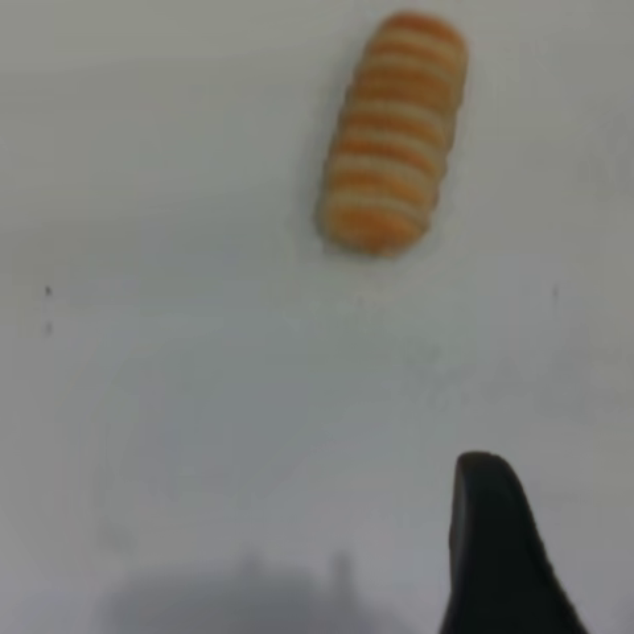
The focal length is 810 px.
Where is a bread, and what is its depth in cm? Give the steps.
Pixel: (392, 134)
Edge pixels: (338, 118), (449, 150)
Size in pixels = √((449 − 338)² + (150 − 118)²) = 116 px
Real size ≈ 6.3 cm
Distance = focal length × real size ÷ size in pixels = 810 × 6.3 ÷ 116 = 44.0 cm
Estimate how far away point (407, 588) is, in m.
0.393
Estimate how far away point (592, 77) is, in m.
0.490
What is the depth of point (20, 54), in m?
0.473
